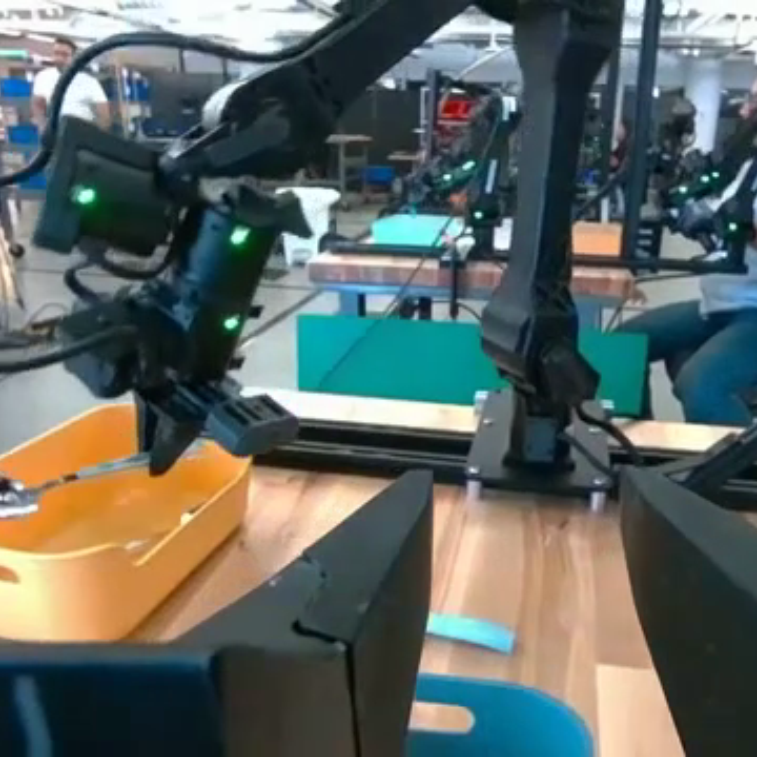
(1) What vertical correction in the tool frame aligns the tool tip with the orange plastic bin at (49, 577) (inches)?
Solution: 6.6 in down
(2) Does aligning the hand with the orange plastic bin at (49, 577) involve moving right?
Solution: nope
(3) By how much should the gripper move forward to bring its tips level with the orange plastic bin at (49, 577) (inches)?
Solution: 8.3 in
